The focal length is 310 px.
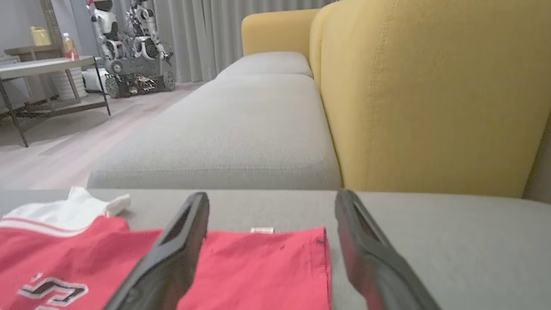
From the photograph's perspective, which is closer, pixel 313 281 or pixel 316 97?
pixel 313 281

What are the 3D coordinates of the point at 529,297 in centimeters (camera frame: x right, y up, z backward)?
(21.4, -12.0, -25.5)

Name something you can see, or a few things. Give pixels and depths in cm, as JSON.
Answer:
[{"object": "jersey", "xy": [242, 303], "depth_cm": 24.9}]

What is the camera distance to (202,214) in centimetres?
10.0

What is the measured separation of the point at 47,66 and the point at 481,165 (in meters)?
2.291

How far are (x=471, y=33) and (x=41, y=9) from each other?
13.178 ft

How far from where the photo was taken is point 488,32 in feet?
1.500

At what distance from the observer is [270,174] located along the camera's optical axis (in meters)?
0.626

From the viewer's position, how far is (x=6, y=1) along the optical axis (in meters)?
2.756

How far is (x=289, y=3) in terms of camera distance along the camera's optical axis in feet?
11.329

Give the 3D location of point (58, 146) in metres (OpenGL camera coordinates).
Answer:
(-1.315, 0.055, -1.857)

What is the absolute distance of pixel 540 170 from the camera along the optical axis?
0.535m

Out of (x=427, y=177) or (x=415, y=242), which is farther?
(x=427, y=177)

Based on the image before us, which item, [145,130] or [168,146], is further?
[145,130]

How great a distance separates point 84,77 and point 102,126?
5.061 ft

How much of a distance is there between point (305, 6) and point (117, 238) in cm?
359.4

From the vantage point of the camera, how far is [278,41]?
2.775 metres

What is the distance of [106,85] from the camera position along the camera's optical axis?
3.227m
